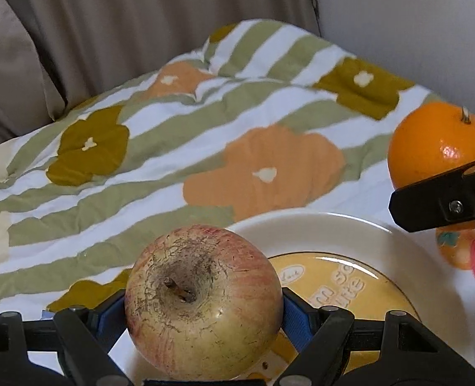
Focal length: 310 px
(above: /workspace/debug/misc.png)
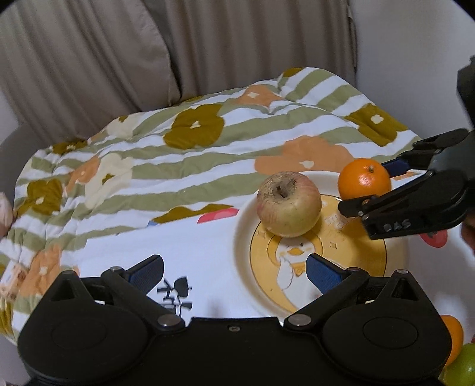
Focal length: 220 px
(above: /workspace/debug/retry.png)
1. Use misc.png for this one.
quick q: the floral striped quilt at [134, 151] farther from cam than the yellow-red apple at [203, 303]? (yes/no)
Yes
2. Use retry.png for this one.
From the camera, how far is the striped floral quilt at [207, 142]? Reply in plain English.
75.8 centimetres.
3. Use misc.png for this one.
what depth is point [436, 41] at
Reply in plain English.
Looks like 67.1 centimetres.
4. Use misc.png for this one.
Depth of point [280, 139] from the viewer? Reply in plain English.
Depth: 58.4 centimetres.
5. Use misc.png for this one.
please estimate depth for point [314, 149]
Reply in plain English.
About 54.4 centimetres.
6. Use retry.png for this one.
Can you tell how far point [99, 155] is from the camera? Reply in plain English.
86.5 centimetres.
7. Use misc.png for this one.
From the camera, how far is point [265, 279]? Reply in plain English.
11.8 centimetres or so.
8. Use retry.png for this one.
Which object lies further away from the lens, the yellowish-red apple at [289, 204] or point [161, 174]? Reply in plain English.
Looks like point [161, 174].
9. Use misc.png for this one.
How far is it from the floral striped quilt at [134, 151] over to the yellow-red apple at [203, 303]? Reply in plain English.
Estimated: 59.6 centimetres.
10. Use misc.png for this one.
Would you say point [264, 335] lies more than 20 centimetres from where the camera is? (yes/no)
No
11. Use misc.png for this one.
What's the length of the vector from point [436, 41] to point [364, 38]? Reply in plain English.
Best guess: 32.8 centimetres.
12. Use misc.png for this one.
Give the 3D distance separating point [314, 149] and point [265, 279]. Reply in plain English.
I'd say 45.9 centimetres.
